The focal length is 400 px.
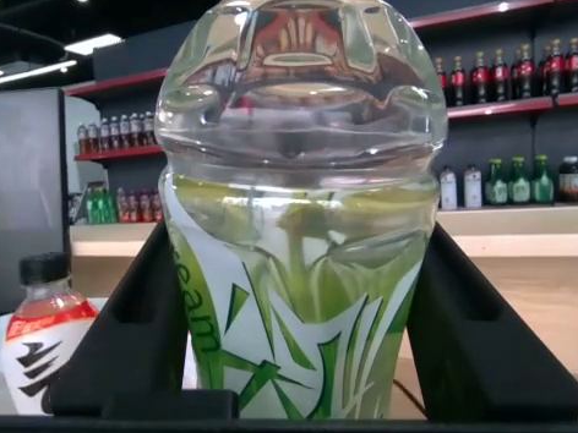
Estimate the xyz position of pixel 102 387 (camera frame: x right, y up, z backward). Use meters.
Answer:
(-0.031, -0.028, -0.064)

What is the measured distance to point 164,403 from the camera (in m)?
0.061

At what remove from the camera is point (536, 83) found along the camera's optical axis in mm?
1634

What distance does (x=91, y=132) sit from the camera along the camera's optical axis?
198.2 centimetres

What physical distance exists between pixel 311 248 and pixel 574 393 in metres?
0.049

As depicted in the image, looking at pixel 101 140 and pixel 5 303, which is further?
pixel 101 140

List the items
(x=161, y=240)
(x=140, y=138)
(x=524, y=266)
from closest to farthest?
1. (x=161, y=240)
2. (x=524, y=266)
3. (x=140, y=138)

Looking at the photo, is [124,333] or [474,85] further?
[474,85]

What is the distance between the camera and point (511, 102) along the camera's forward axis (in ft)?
5.297

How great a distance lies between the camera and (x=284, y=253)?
8.1 centimetres

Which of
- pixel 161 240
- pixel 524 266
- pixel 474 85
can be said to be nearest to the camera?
pixel 161 240

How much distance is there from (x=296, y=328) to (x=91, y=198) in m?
2.041

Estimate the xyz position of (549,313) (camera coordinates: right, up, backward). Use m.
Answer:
(0.283, -0.107, -0.449)

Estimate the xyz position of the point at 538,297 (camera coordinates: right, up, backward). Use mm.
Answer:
(272, -89, -449)

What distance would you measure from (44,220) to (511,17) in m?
1.918

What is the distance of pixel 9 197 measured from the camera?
482mm

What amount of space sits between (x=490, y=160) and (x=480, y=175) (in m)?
0.134

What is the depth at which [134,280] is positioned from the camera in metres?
0.087

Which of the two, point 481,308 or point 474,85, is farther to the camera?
point 474,85

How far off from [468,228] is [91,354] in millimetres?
399

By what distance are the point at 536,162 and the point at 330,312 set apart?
1.917 meters

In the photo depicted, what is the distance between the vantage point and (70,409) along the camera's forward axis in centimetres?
6.1

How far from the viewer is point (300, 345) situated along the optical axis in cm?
8.7
